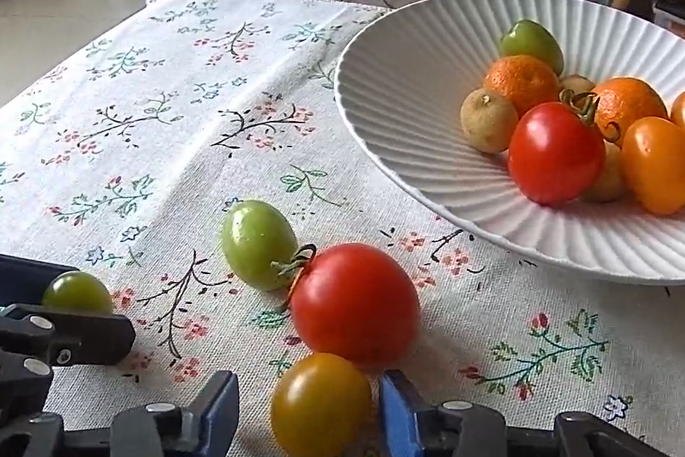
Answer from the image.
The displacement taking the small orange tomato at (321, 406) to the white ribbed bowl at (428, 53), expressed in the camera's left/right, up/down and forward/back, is 0.054 metres to the right, 0.136 metres up and 0.103 metres forward.
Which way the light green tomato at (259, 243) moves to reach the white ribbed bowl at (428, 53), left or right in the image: right.
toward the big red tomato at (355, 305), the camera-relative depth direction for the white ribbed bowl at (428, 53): closer
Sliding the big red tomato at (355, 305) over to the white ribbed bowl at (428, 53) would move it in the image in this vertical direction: up.
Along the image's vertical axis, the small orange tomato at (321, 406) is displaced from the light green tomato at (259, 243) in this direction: down.
